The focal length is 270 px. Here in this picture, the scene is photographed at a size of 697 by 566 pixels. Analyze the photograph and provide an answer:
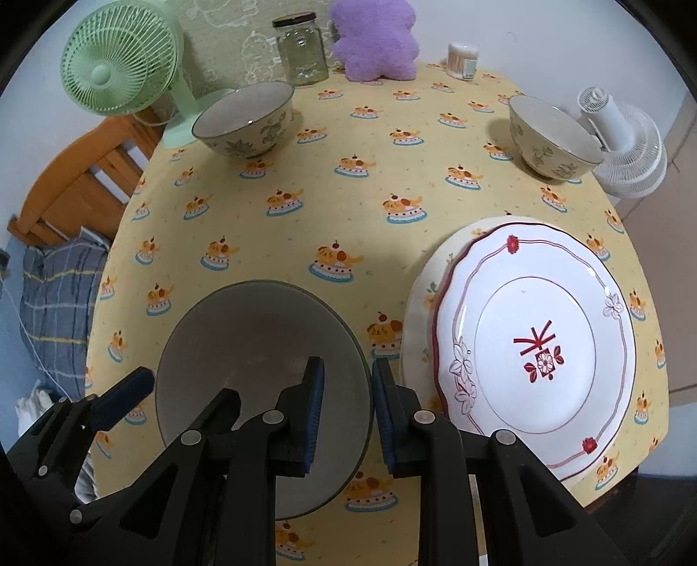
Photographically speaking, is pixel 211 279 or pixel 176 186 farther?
pixel 176 186

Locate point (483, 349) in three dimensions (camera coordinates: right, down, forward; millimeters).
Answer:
(88, 33, 156)

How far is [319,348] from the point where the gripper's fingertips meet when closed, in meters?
0.019

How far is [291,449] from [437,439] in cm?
4.2

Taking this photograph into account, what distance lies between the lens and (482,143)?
259mm

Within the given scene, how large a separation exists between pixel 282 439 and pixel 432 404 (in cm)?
9.2

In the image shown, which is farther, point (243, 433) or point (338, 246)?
point (338, 246)

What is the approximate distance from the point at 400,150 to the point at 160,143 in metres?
0.443

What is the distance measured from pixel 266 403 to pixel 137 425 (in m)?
0.171

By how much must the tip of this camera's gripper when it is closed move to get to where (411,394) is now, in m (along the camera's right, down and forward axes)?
(0.023, -0.001, -0.037)

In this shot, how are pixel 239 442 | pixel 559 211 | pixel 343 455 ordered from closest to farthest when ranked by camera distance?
pixel 239 442 < pixel 343 455 < pixel 559 211

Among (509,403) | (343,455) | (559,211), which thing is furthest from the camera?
(559,211)

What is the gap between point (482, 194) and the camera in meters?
0.230

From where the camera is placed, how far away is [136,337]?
0.216 metres

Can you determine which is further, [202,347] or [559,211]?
[559,211]

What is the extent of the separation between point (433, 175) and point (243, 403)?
263mm

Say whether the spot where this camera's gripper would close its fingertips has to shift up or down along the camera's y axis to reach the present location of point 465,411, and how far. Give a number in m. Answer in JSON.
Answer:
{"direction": "down", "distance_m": 0.024}

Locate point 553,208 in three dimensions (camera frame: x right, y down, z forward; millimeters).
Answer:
(227, -99, 218)

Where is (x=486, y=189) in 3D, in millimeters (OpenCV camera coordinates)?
(144, -112, 232)

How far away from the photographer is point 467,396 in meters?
0.130

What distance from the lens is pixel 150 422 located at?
0.184 metres

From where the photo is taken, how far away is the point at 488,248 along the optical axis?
15.5 cm

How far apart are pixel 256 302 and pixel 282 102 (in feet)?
0.845

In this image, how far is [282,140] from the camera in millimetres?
291

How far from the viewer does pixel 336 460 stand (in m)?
0.111

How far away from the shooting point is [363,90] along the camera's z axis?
32.4cm

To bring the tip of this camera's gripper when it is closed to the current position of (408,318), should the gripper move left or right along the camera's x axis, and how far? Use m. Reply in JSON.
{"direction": "right", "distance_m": 0.035}
